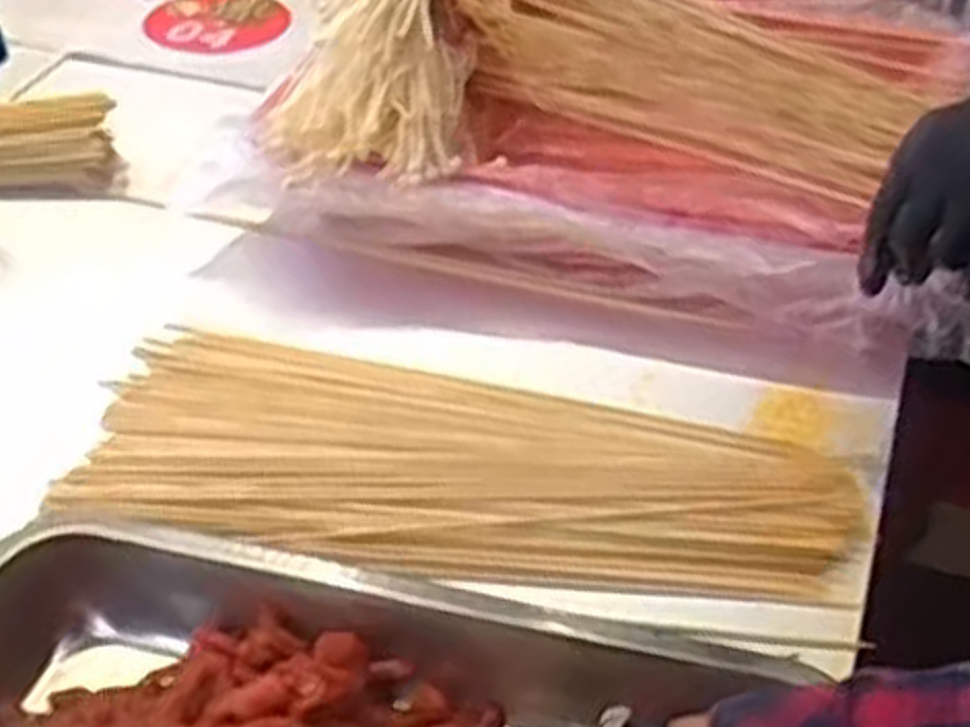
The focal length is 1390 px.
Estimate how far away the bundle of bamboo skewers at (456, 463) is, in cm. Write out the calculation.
Edges: (102, 417), (856, 550)
Actual span ≈ 35.9 cm
Span in the image = √((856 - 102)² + (550 - 417)²) = 766 px
Depth = focal length · actual span / span in the image = 1390 · 35.9 / 766 = 65.1 cm
